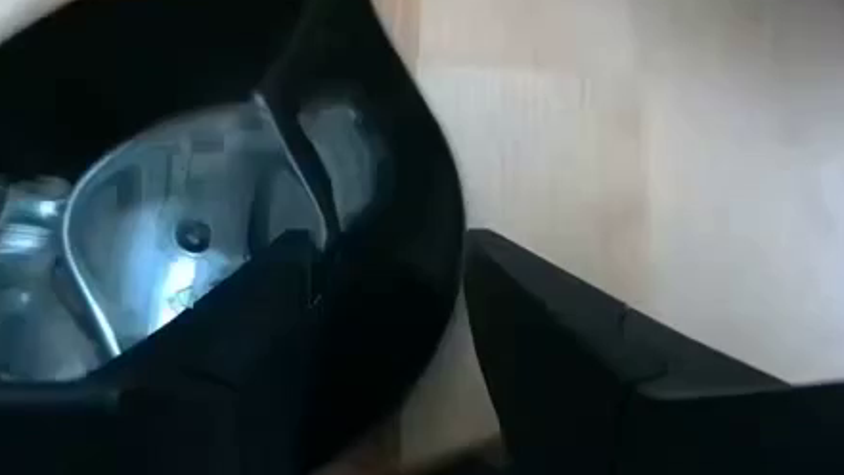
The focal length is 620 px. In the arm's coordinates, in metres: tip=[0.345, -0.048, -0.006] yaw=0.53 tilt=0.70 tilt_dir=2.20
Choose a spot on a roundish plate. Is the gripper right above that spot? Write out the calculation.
Roundish plate: at (180, 188)
Going straight down, the gripper lands at: (392, 261)
Gap right in the image: about -0.039 m
Gap up in the image: about 0.013 m
Image right, in the arm's axes = (cos(yaw), sin(yaw)) = (cos(0.53), sin(0.53)) = (0.863, 0.506)
Image up, in the arm's axes = (-sin(yaw), cos(yaw)) = (-0.506, 0.863)
Move = gap right * image right + gap up * image up = -0.039 * (0.863, 0.506) + 0.013 * (-0.506, 0.863) = (-0.040, -0.009) m
Goal = tip + move = (0.345, -0.048) + (-0.040, -0.009) = (0.305, -0.057) m
Distance to move = sqrt((-0.040)^2 + (-0.009)^2) = 0.041 m
Lined up (within 0.02 m)? 0.041 >= 0.02, so no
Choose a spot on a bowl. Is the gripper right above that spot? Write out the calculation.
Bowl: at (276, 309)
Going straight down, the gripper lands at: (392, 261)
Gap right in the image: about -0.014 m
Gap up in the image: about -0.012 m
Image right, in the arm's axes = (cos(yaw), sin(yaw)) = (cos(0.53), sin(0.53)) = (0.863, 0.506)
Image up, in the arm's axes = (-sin(yaw), cos(yaw)) = (-0.506, 0.863)
Move = gap right * image right + gap up * image up = -0.014 * (0.863, 0.506) + (-0.012) * (-0.506, 0.863) = (-0.006, -0.017) m
Goal = tip + move = (0.345, -0.048) + (-0.006, -0.017) = (0.339, -0.065) m
Distance to move = sqrt((-0.006)^2 + (-0.017)^2) = 0.018 m
Lined up (within 0.02 m)? 0.018 < 0.02, so yes
